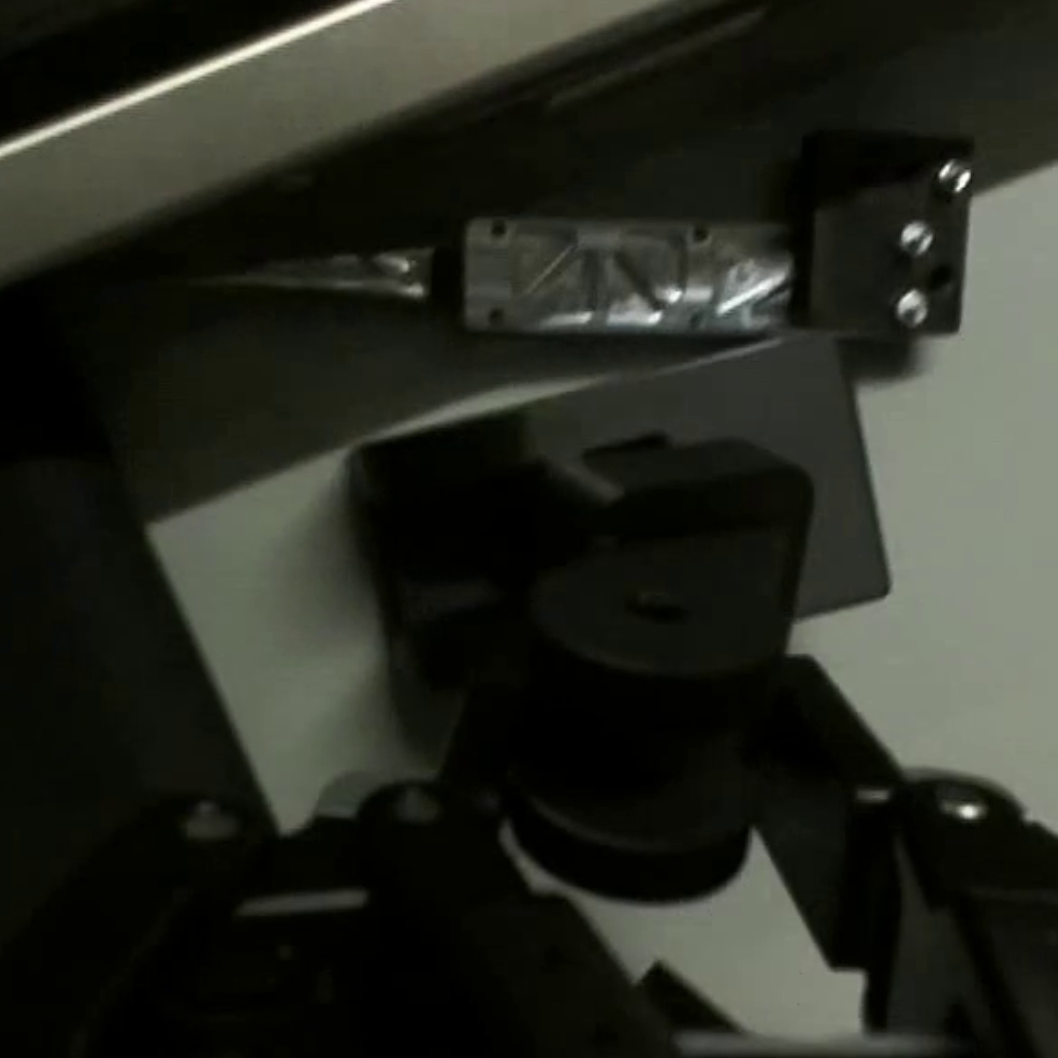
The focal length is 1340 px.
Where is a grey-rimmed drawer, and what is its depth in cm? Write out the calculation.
Location: (44, 199)
Edges: (53, 123), (102, 246)
Span in the image = sqrt((102 - 53)**2 + (246 - 123)**2) = 132 px
Actual span ~ 1.7 cm
Distance = focal length * actual span / span in the image = 1340 * 1.7 / 132 = 17.3 cm
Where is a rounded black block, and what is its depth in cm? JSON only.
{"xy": [661, 630], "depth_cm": 14.8}
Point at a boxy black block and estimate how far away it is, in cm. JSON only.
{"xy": [432, 532], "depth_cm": 23.1}
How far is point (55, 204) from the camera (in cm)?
18.3
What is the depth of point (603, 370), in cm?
25.8
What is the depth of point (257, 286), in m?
0.25
